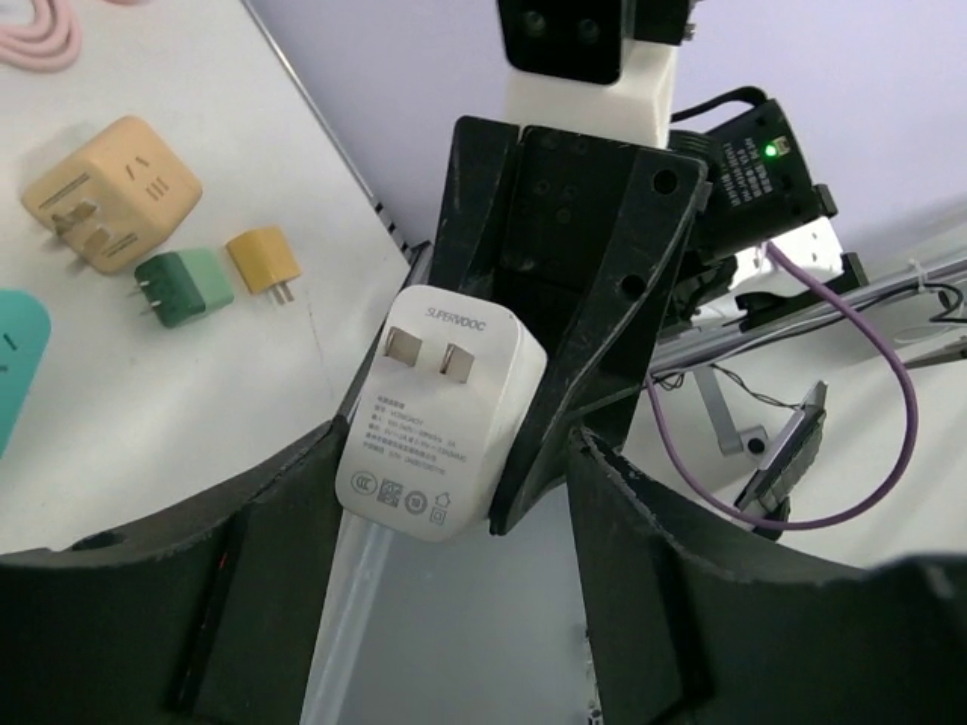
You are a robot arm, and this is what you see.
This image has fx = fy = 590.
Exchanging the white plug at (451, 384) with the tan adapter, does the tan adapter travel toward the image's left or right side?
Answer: right
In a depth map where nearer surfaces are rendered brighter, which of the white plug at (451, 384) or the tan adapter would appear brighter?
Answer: the white plug
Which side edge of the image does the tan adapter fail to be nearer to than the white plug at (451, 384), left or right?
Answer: right
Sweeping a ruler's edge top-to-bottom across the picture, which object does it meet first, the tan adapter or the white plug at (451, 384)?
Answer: the tan adapter
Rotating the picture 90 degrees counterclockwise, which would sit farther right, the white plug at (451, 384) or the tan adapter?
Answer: the white plug
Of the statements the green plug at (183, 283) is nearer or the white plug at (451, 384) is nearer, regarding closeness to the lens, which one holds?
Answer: the white plug is nearer
